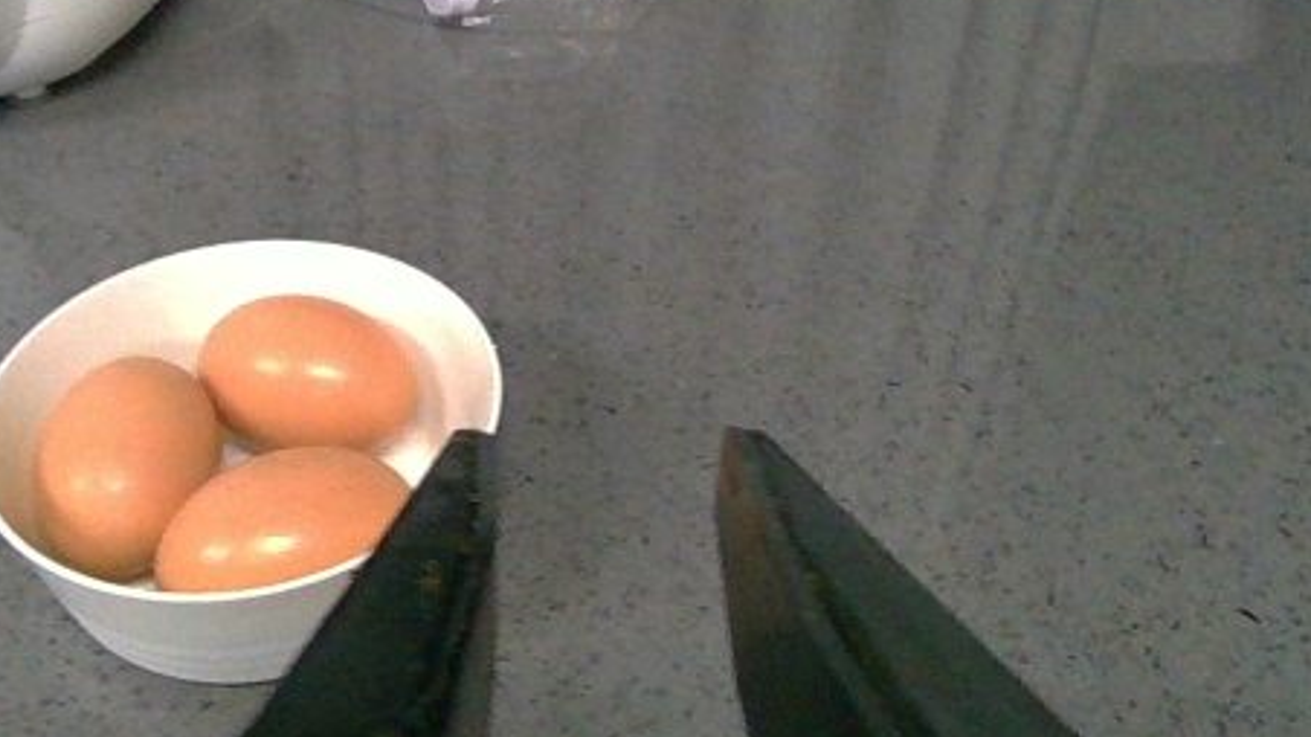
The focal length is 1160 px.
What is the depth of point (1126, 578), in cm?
27.7
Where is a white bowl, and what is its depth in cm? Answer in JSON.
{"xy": [239, 636], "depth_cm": 22.9}
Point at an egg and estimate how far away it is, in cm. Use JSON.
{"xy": [285, 515], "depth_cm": 23.7}
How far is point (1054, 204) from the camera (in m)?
0.422
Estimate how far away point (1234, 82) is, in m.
0.508
